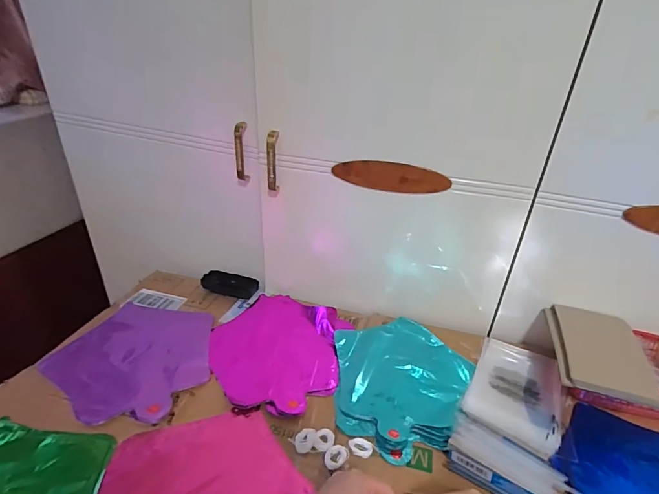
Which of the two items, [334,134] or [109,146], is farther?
[109,146]

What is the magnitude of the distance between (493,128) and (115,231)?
38.26 inches

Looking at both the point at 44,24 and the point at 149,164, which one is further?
the point at 149,164

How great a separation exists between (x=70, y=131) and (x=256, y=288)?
0.582 metres

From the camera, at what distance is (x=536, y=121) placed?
0.664 metres

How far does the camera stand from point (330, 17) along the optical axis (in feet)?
2.095

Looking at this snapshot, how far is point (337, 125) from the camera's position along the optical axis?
2.331 feet

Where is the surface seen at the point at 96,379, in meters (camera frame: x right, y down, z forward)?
(-0.338, 0.194, 0.593)

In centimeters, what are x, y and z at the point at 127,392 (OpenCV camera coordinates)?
(-28.3, 20.7, 57.2)

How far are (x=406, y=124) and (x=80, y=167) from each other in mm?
784

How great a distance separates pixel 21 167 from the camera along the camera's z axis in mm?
1018

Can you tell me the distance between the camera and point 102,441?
50.7 centimetres

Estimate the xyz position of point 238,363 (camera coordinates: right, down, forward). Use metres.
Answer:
(-0.143, 0.185, 0.630)

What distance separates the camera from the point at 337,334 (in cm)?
68.9

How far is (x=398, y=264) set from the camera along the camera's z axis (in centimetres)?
77.3

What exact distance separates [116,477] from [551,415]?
583 millimetres

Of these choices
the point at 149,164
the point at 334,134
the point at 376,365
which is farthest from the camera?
the point at 149,164

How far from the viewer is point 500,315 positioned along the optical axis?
721mm

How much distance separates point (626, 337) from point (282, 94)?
68.8 centimetres

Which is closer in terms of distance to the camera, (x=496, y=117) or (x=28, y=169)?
(x=496, y=117)

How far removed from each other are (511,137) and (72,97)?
3.160ft

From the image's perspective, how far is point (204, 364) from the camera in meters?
0.626

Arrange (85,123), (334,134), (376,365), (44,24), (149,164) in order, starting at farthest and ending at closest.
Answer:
(149,164) > (85,123) > (44,24) > (334,134) > (376,365)
